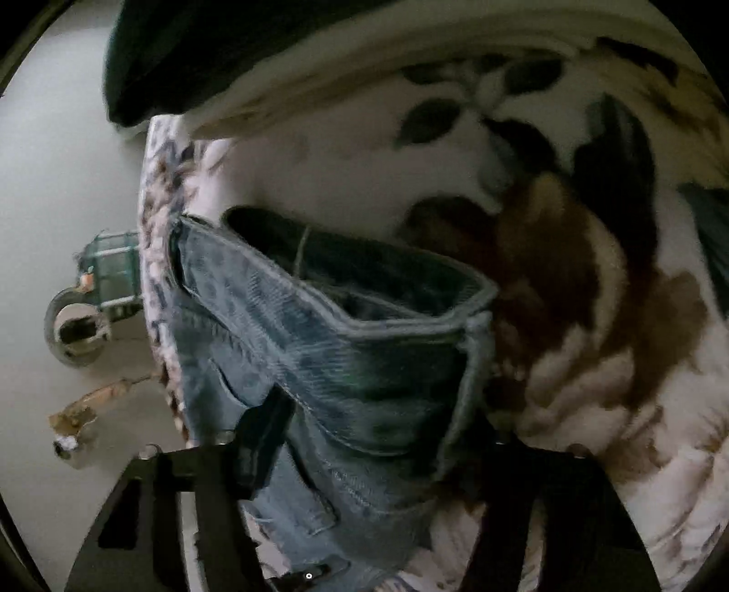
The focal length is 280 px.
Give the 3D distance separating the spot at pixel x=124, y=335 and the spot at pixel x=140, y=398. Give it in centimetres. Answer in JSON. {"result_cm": 35.4}
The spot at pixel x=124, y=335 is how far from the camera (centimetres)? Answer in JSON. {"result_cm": 104.3}
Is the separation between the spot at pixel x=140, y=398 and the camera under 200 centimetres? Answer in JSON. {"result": true}
